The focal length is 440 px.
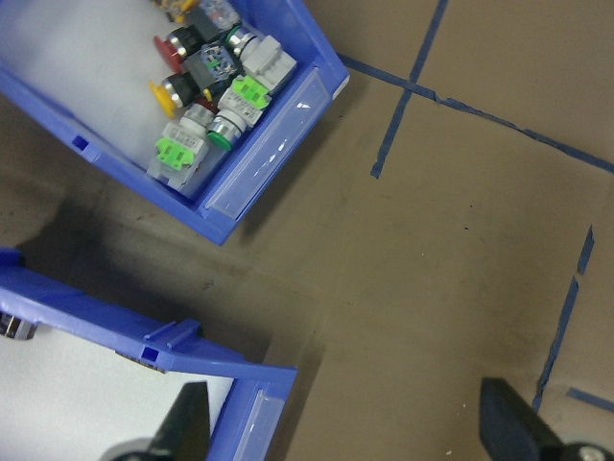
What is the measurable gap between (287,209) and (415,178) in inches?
5.40

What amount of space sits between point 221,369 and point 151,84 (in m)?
0.277

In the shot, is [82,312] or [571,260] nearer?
[82,312]

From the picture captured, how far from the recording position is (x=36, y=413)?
413mm

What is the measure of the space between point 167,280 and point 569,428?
434mm

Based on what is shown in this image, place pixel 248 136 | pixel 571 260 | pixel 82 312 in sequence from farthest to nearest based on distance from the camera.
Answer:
pixel 571 260
pixel 248 136
pixel 82 312

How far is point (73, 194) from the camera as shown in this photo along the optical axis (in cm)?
44.3

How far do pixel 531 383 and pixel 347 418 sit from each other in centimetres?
19.1

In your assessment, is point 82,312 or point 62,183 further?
point 62,183

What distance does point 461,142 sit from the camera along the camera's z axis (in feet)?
1.524

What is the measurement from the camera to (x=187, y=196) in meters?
0.410

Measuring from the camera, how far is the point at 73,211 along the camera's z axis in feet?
1.449

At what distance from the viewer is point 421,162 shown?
461mm

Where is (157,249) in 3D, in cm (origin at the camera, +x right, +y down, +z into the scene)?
(-15.3, 1.9, 44.3)

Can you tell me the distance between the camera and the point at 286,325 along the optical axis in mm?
444

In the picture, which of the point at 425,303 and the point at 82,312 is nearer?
the point at 82,312

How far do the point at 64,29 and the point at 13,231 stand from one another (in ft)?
0.670

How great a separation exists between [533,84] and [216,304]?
0.405 metres

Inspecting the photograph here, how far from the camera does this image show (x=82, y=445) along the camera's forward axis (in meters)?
0.414

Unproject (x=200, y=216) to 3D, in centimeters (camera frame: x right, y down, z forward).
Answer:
(-9.4, -1.1, 37.8)

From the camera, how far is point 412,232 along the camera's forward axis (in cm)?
45.6

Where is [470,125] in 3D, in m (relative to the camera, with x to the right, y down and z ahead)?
(0.168, -0.110, 0.466)

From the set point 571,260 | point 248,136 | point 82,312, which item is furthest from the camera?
point 571,260
